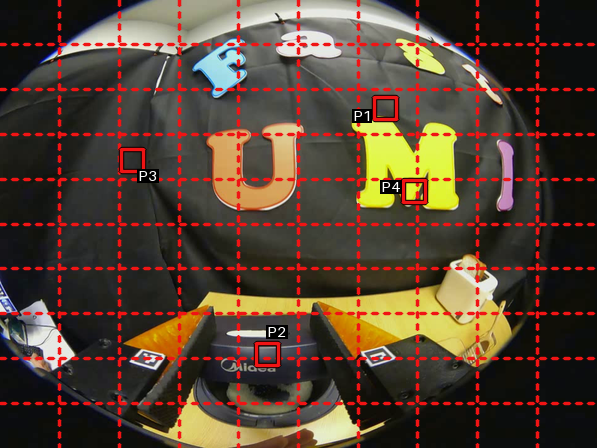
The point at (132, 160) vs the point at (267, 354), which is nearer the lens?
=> The point at (267, 354) is nearer.
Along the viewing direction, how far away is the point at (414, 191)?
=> Maybe 470 mm.
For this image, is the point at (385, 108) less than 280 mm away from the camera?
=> no
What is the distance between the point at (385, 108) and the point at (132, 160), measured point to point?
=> Approximately 840 mm.
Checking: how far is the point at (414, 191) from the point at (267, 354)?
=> About 539 mm apart.
